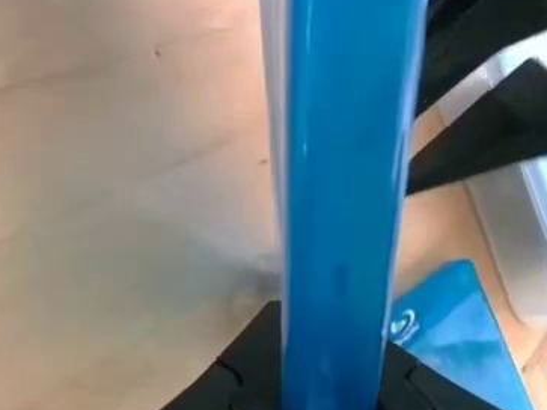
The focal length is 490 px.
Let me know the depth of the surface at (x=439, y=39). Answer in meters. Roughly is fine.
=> 0.17 meters
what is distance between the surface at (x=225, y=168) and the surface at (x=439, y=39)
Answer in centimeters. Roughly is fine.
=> 9 centimeters
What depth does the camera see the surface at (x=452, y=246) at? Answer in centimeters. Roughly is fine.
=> 26 centimeters
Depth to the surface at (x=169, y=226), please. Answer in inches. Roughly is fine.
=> 7 inches
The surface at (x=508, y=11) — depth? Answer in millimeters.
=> 157 millimeters
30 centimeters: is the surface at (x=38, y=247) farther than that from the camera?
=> no
